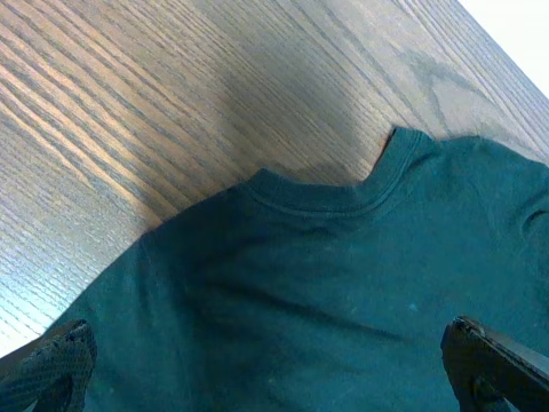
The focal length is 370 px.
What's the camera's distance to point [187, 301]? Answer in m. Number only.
0.229
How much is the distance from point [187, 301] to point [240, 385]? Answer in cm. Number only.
6.4
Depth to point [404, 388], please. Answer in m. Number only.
0.279
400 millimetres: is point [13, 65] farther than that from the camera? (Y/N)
N
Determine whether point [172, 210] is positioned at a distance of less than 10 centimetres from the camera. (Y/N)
N
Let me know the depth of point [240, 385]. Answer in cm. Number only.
23.4
